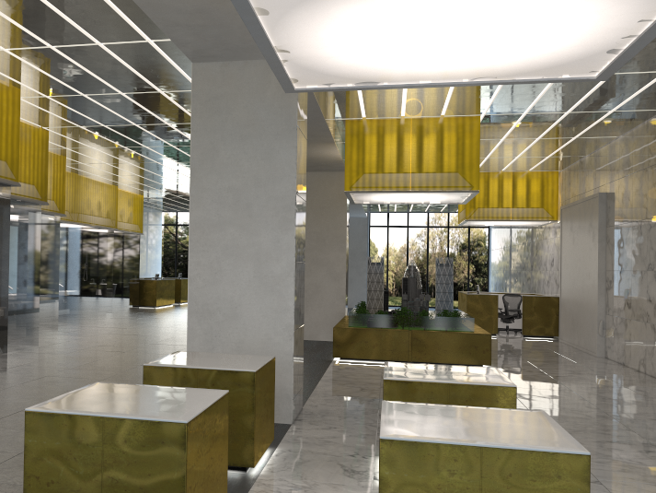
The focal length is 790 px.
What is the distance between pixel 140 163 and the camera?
27.4 metres

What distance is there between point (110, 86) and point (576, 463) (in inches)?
501

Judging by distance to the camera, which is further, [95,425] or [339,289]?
[339,289]

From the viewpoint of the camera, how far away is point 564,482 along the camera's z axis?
17.6 ft

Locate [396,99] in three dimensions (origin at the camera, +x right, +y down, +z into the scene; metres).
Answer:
(1.39, -3.11, 17.37)

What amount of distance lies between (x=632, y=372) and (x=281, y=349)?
11.6m

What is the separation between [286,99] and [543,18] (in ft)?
19.3

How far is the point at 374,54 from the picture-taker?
7.10m

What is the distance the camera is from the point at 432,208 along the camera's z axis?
47561mm

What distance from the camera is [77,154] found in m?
25.0

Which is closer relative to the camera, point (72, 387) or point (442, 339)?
point (72, 387)

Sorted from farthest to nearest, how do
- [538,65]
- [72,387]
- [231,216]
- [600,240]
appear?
[600,240]
[72,387]
[231,216]
[538,65]

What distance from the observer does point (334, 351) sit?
19753 mm

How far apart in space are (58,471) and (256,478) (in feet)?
10.5

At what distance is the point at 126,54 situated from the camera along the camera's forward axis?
520 inches

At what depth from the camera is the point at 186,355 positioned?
9.67 metres

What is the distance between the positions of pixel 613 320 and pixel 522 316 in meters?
7.07

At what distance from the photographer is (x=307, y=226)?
2548 cm

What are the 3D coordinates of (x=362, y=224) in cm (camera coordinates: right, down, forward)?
(188, -130, 4782)

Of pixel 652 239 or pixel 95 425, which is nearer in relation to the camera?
pixel 95 425

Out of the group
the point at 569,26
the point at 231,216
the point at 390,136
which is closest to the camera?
the point at 569,26

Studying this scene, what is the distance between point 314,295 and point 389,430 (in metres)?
19.8

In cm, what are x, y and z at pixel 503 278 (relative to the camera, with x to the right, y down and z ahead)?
(895, 170, 4394)
